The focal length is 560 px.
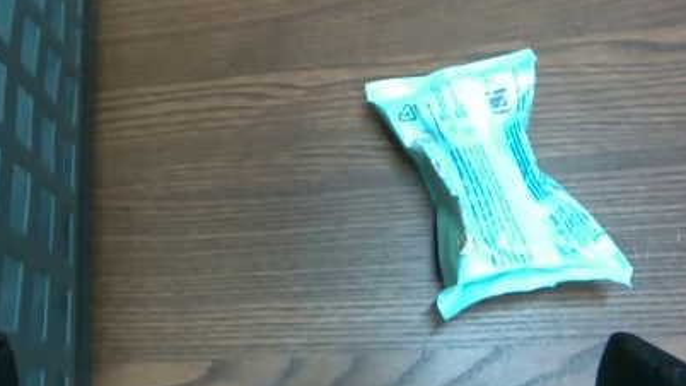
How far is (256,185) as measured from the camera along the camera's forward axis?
30.0cm

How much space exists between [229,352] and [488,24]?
23.1cm

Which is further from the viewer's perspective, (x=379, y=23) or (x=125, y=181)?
(x=379, y=23)

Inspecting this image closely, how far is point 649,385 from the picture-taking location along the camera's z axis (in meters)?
0.08

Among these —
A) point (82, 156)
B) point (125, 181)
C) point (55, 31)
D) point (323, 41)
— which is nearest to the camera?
point (55, 31)

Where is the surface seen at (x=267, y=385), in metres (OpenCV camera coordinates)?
(-0.037, 0.091, 0.264)

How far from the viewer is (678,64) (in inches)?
12.08

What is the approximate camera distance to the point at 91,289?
284 mm

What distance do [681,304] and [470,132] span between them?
0.399 feet

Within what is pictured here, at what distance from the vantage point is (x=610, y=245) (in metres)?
0.25

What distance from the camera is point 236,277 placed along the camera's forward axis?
28.3cm

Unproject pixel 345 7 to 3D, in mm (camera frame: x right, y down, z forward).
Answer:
(1, -114, 338)

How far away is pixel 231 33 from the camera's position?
33.8 cm

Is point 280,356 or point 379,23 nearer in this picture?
point 280,356

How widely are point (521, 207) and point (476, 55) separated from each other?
108 mm

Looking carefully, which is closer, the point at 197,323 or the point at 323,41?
the point at 197,323

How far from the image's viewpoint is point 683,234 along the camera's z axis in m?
0.28

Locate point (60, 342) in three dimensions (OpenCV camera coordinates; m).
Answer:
(-0.117, 0.062, 0.223)

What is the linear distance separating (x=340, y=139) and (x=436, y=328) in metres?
0.11

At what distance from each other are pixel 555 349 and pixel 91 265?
234 mm

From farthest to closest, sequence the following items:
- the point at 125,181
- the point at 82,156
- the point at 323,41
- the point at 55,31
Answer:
the point at 323,41, the point at 125,181, the point at 82,156, the point at 55,31

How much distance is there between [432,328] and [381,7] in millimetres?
190

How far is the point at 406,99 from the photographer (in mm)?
282
